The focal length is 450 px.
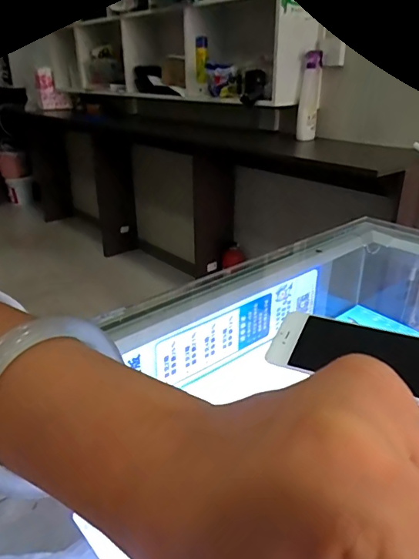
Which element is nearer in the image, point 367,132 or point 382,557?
point 382,557

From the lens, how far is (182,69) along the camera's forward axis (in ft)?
6.638

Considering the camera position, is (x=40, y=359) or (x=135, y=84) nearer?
(x=40, y=359)

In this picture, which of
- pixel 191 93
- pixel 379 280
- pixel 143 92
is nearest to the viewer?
pixel 379 280

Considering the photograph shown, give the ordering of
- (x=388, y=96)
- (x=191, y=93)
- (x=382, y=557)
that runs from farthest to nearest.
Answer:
(x=191, y=93) > (x=388, y=96) > (x=382, y=557)

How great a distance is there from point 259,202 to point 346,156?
468mm

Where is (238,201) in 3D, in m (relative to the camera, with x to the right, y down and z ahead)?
(0.136, -0.369, 2.109)

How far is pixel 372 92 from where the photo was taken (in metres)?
1.381

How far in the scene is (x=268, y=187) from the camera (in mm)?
1921

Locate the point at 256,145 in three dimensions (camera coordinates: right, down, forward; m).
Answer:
(0.206, -0.592, 1.977)

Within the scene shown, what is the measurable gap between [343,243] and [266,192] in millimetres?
1459

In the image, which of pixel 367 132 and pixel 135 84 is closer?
pixel 367 132

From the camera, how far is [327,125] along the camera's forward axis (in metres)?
1.714

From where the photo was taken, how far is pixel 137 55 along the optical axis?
231.2 centimetres

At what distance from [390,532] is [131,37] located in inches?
100.81

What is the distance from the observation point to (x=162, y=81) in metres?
2.259

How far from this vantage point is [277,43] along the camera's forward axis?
1.514m

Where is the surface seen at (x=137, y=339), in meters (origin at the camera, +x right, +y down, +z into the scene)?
(-0.057, 0.047, 0.352)

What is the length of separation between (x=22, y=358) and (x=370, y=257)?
570 millimetres

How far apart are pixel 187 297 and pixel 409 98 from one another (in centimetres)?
121.3

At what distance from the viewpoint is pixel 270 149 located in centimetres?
191.6

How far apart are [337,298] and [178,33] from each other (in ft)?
6.201

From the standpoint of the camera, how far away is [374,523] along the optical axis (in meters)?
0.070
